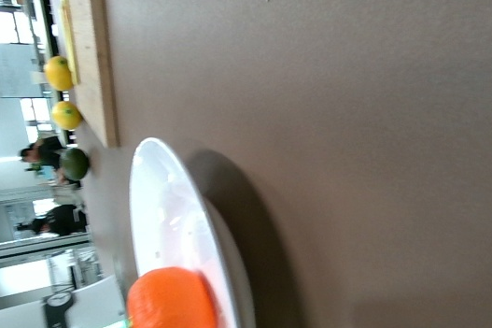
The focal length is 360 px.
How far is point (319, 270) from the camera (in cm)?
15.7
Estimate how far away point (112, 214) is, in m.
0.69
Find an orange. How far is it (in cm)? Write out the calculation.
Location: (174, 315)
Edges: (130, 325), (217, 309)
Span in the image = √((217 − 130)² + (325 − 309)²) = 88 px
Real span ≈ 6.3 cm
Depth = focal length × real span ÷ span in the image = 360 × 6.3 ÷ 88 = 25.8 cm
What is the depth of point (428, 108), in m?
0.10
